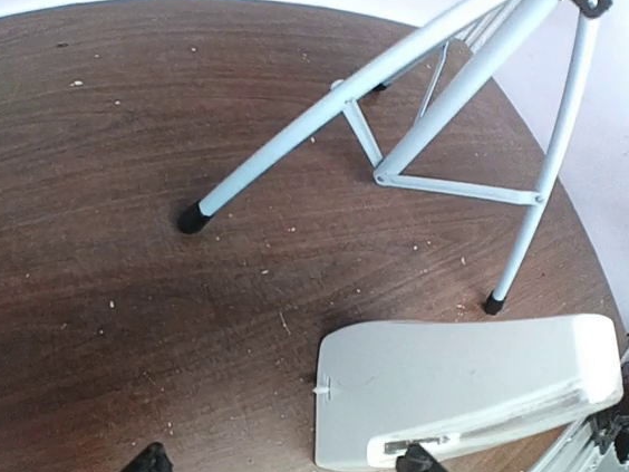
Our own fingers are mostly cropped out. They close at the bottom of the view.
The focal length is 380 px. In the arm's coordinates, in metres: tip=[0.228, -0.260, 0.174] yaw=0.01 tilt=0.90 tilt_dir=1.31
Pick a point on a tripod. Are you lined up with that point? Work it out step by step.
Tripod: pixel (533, 8)
Going straight down, the gripper lands at: (208, 443)
Gap right in the picture: about 0.136 m
Gap up in the picture: about 0.224 m
Picture right, in the arm's axes = (cos(yaw), sin(yaw)) = (cos(0.01), sin(0.01)) = (1.000, 0.010)
Picture up, in the arm's axes = (-sin(yaw), cos(yaw)) = (-0.010, 1.000)
Move = gap right * picture right + gap up * picture up = 0.136 * (1.000, 0.010) + 0.224 * (-0.010, 1.000) = (0.134, 0.225) m
Goal = tip + move = (0.228, -0.260) + (0.134, 0.225) = (0.362, -0.035) m
Distance to move = sqrt(0.134^2 + 0.225^2) = 0.262 m
Lined up (within 0.02 m)? 0.262 >= 0.02, so no
